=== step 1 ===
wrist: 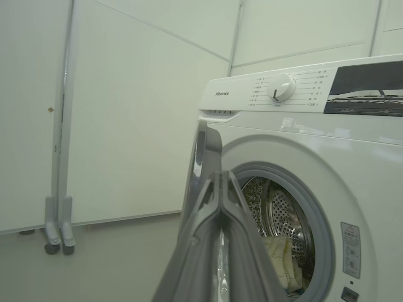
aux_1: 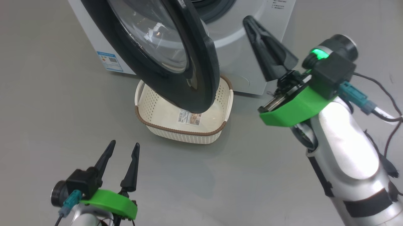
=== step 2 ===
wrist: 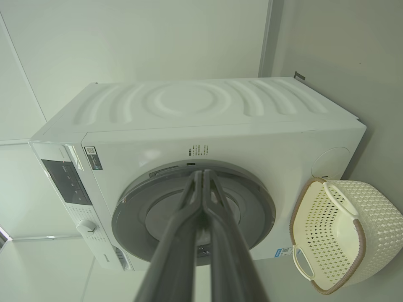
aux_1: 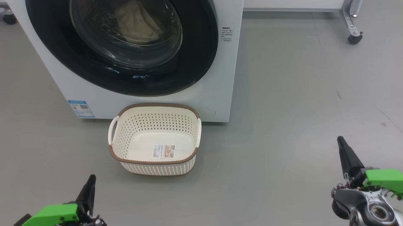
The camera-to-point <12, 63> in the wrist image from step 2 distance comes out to 0.8 m.
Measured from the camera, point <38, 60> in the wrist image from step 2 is 0.8 m away.
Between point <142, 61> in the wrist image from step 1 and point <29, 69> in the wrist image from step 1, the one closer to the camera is point <29, 69> in the wrist image from step 1.
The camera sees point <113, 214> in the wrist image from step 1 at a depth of 1.3 m.
